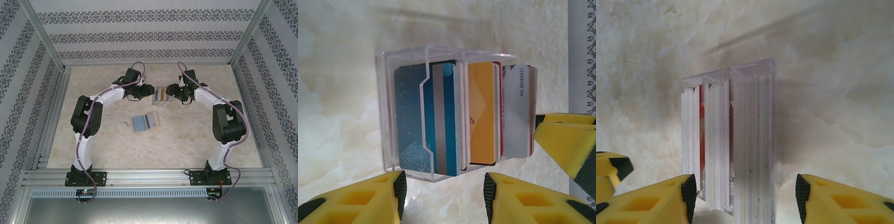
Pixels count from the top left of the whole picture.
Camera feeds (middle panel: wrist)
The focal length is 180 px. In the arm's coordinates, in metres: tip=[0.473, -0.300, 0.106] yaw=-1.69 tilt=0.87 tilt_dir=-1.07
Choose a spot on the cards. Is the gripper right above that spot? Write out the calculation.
Cards: pixel (481, 111)
Going straight down, the gripper lands at: (375, 153)
Offset right in the picture: about 0.061 m
Offset up in the picture: about 0.036 m
Picture right, in the arm's axes = (cos(yaw), sin(yaw)) = (cos(-1.69), sin(-1.69)) = (-0.119, -0.993)
Picture up, in the arm's axes = (-sin(yaw), cos(yaw)) = (0.993, -0.119)
Move = offset right * picture right + offset up * picture up = 0.061 * (-0.119, -0.993) + 0.036 * (0.993, -0.119) = (0.028, -0.065) m
Target = tip + move = (0.473, -0.300) + (0.028, -0.065) = (0.501, -0.365) m
Distance to move = sqrt(0.028^2 + (-0.065)^2) = 0.071 m
Lined up (within 0.02 m)? 0.071 >= 0.02, so no
